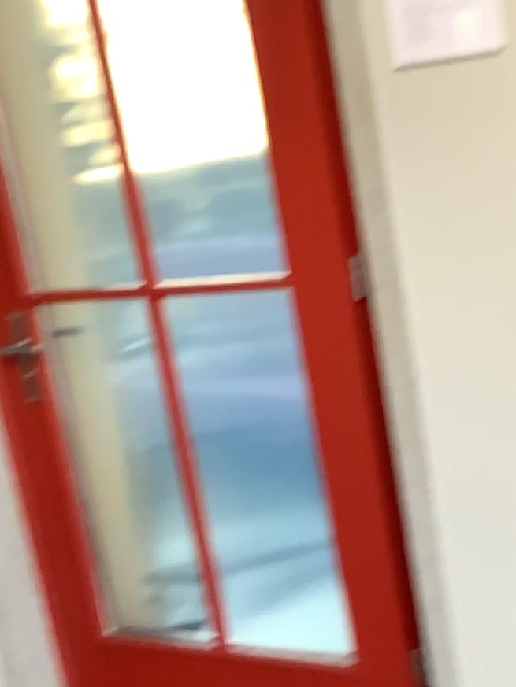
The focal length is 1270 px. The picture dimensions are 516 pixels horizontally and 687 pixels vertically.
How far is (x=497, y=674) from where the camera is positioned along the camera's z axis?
2.50 meters

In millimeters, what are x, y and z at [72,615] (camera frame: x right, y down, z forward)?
(-472, 694, 3285)

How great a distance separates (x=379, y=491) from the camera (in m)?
2.64

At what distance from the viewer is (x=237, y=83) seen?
101 inches

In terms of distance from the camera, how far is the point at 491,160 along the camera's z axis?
2235mm

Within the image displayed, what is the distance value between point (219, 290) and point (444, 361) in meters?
0.58

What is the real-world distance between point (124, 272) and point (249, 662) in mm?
1019

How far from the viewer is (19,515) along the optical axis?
3.20 m

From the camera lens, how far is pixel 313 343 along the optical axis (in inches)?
104

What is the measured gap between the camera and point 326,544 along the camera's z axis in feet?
9.08

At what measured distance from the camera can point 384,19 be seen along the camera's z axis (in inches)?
89.3

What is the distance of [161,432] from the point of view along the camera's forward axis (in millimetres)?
3038

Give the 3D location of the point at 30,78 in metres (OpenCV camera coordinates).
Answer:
(-0.56, -0.66, 3.24)

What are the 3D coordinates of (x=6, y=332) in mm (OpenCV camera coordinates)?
(-605, -27, 3150)
